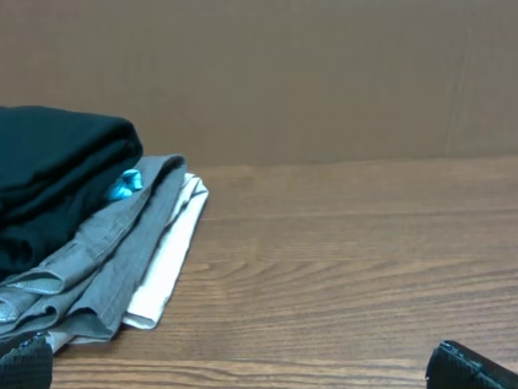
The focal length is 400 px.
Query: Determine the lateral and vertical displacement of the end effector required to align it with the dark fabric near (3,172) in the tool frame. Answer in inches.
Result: left 7.6; down 1.5
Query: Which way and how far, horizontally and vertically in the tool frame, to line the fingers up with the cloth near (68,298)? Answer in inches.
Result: left 5.1; down 4.4
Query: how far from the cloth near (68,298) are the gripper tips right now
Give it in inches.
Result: 9.4
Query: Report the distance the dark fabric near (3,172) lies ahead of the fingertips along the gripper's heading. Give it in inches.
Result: 9.0
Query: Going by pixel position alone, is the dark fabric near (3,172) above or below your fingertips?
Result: above
